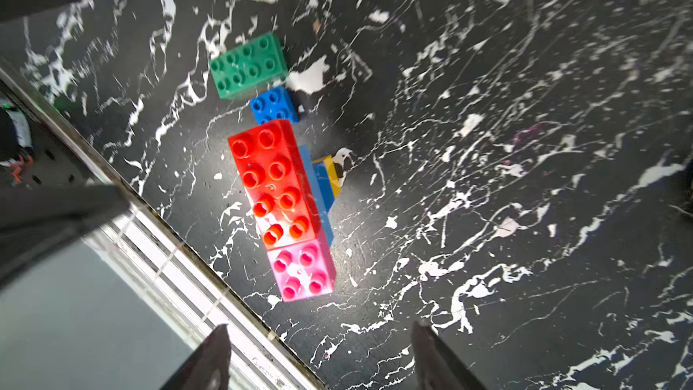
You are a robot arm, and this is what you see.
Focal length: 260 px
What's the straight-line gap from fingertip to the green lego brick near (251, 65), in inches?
8.2 inches
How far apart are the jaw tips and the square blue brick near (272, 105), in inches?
7.4 inches
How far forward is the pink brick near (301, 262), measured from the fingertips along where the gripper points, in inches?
2.1 inches
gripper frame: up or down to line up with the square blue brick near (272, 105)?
up
